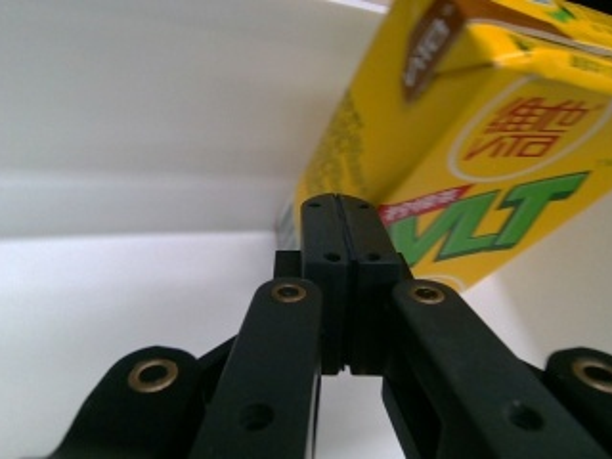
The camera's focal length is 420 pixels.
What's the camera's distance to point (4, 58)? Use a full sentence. The depth of point (4, 58) is 11.4 cm.
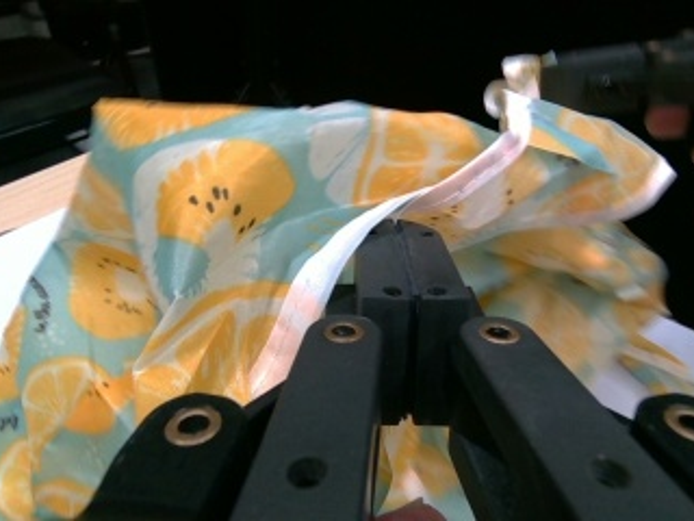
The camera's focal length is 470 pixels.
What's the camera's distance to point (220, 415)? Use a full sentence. The depth of point (220, 415) is 6.2 cm.
